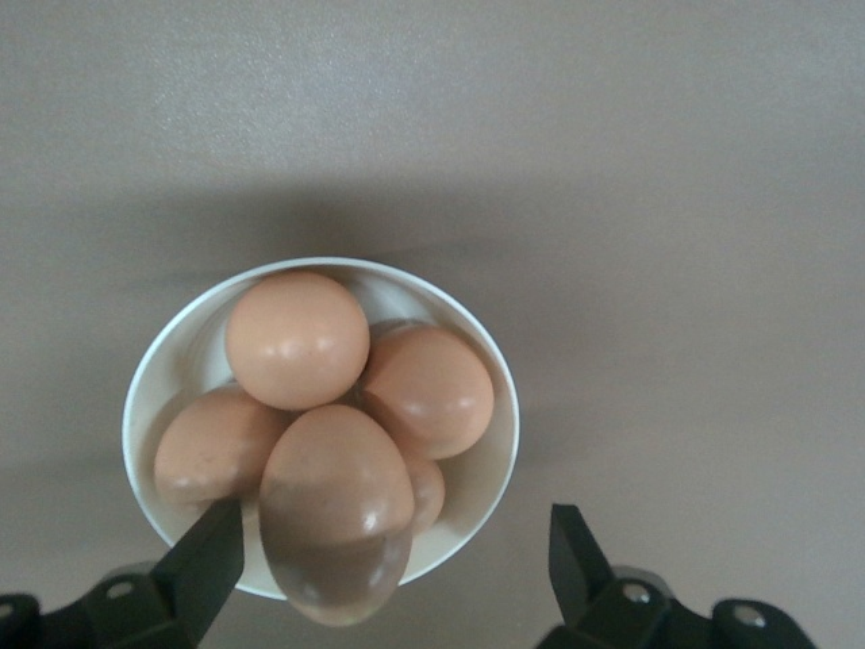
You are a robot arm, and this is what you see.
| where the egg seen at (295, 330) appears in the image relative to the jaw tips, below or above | above |
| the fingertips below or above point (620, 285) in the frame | below |
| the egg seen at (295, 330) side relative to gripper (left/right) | left |
